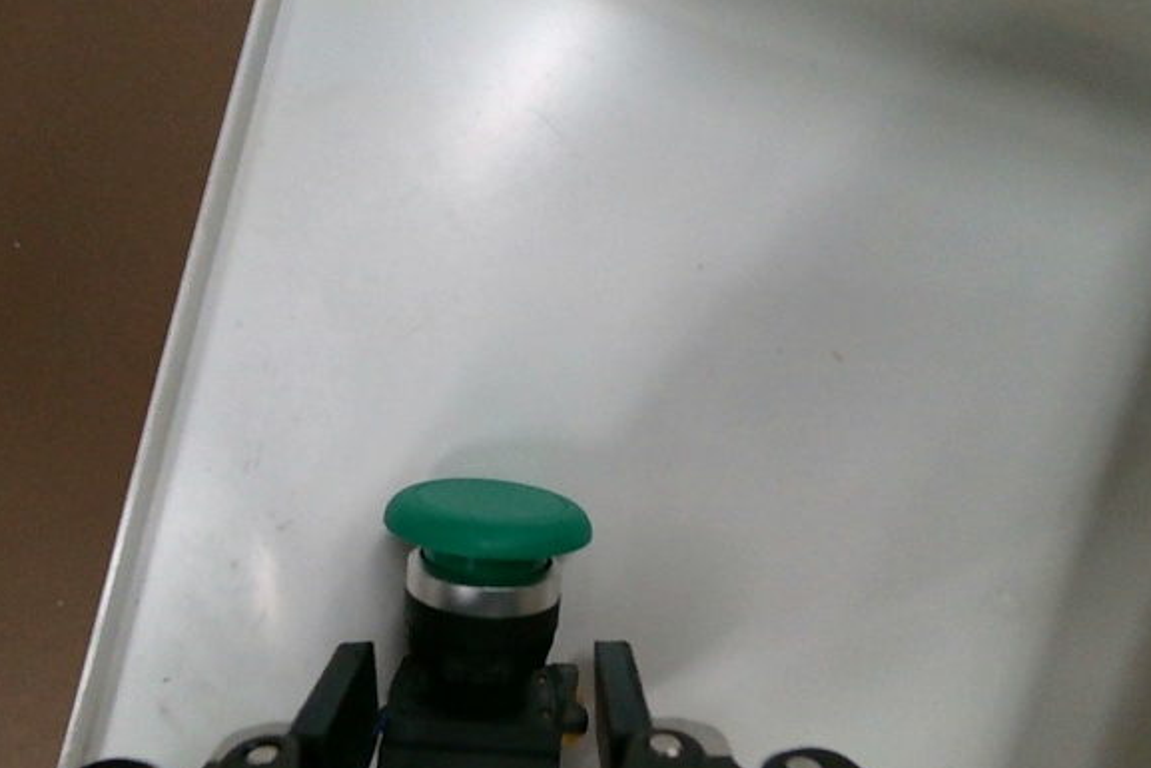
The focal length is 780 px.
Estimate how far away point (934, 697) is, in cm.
17.8
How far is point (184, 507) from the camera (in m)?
0.166
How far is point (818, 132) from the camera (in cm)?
17.0
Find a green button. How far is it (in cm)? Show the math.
Position in the image: (479, 529)
Edges: (391, 532), (591, 532)
Span in pixels = 591 - 391 = 200 px
Actual span ≈ 3.7 cm
Depth = focal length * actual span / span in pixels = 780 * 3.7 / 200 = 14.4 cm
